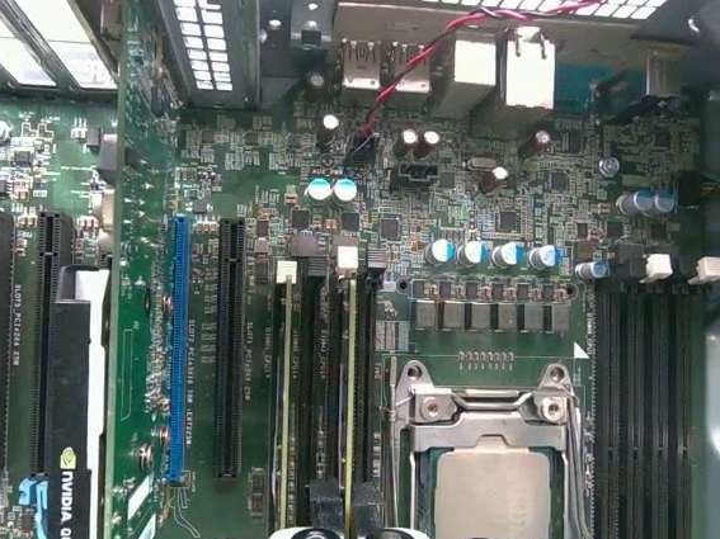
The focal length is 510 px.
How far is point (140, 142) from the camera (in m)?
0.122
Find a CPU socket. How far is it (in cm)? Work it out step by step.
Position in the image: (494, 476)
Opposite edges: (393, 464), (583, 467)
Apparent size = sqrt((583 - 393)**2 + (467 - 464)**2) = 190 px
Physical size ~ 7.3 cm
Distance = focal length * physical size / apparent size = 510 * 7.3 / 190 = 19.6 cm
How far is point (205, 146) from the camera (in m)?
0.184
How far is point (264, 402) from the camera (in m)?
0.182
